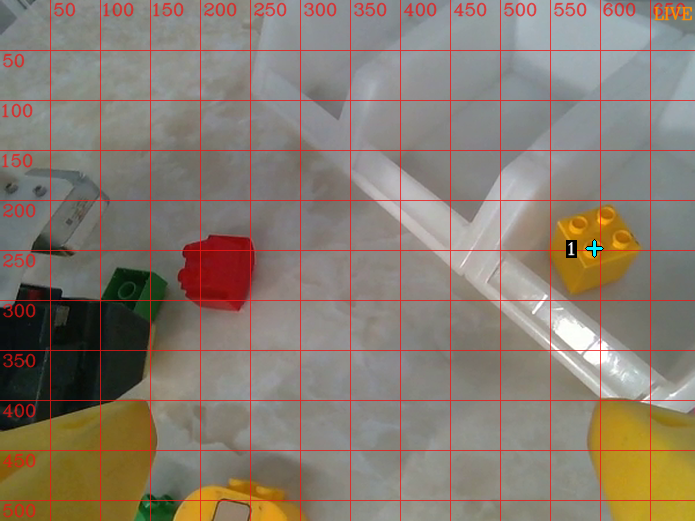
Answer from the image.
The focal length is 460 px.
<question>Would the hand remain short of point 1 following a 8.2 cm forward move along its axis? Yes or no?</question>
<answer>yes</answer>
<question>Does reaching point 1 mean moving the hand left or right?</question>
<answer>right</answer>
